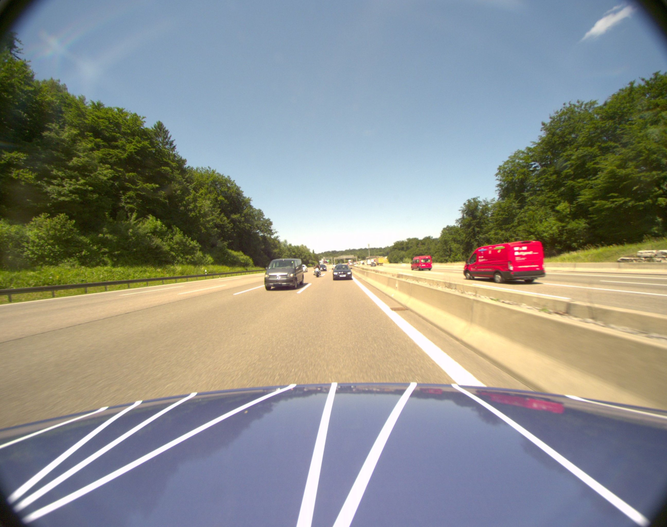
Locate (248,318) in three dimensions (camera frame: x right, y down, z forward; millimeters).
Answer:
(-2704, 1657, 7382)

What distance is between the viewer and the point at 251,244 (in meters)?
76.2

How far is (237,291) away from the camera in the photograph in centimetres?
1511

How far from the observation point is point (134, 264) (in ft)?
88.6

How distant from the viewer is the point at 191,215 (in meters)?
40.9

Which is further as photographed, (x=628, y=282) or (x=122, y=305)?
(x=628, y=282)

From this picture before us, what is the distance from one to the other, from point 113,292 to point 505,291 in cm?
2582

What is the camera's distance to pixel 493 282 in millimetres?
15511

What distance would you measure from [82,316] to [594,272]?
2083 cm

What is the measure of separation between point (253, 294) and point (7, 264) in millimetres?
18599

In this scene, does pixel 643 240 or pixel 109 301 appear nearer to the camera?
pixel 109 301

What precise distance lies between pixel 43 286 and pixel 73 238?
7385mm

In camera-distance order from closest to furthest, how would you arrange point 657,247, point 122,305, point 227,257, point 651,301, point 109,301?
1. point 651,301
2. point 122,305
3. point 109,301
4. point 657,247
5. point 227,257

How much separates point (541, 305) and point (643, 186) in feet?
105

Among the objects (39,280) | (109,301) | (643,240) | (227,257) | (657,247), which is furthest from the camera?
(227,257)

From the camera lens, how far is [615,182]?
2826 centimetres

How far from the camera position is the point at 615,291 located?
33.9 ft

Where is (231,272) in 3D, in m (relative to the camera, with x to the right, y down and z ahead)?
(-17.33, 1.08, 39.26)

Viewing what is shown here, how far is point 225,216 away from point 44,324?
61.2 metres

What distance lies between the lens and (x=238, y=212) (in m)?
69.5

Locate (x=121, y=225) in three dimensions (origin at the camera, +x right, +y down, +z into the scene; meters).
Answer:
(-26.48, -5.04, 29.03)

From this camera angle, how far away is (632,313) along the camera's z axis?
6.58 m

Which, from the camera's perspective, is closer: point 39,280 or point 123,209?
point 39,280
